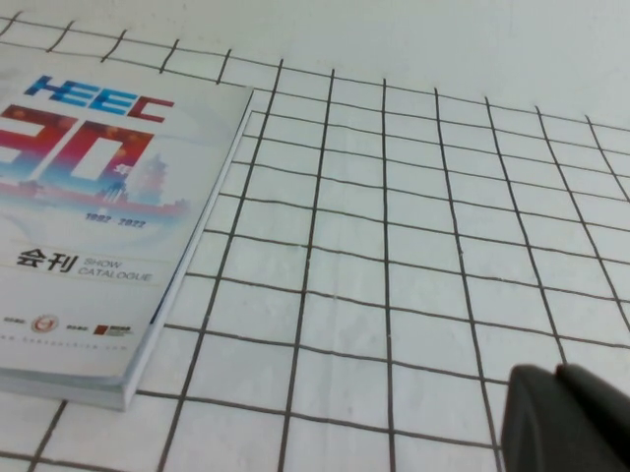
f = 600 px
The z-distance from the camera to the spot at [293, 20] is 51.6 centimetres.
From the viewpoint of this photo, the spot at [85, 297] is 28.7 centimetres away.
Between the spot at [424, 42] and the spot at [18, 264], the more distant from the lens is the spot at [424, 42].
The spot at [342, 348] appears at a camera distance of 30.2 centimetres.
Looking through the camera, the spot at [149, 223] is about 33.6 centimetres away.
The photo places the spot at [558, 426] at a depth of 9.1 centimetres.
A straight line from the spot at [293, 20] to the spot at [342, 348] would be 32.9 centimetres long.
